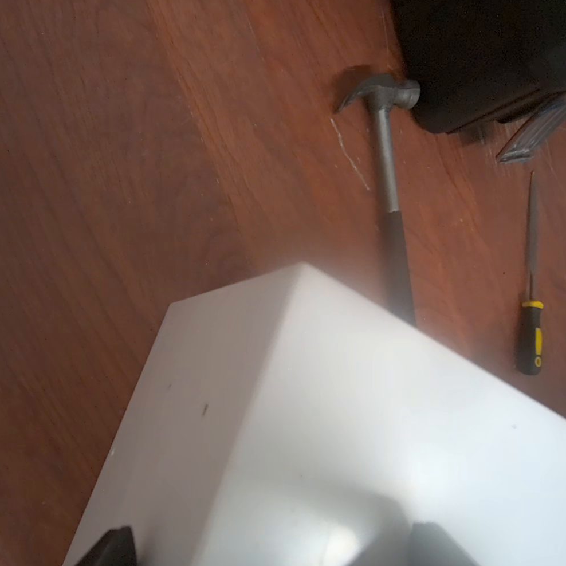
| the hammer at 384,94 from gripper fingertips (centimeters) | 26.1 |
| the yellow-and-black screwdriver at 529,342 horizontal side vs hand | right |
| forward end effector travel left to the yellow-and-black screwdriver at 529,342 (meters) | 0.227 |
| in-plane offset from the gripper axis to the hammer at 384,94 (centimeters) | right by 7.3 / up by 9.6 |
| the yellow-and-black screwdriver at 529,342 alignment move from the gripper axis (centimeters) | right by 22.1 / down by 8.2 |
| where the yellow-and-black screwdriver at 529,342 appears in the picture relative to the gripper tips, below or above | above |
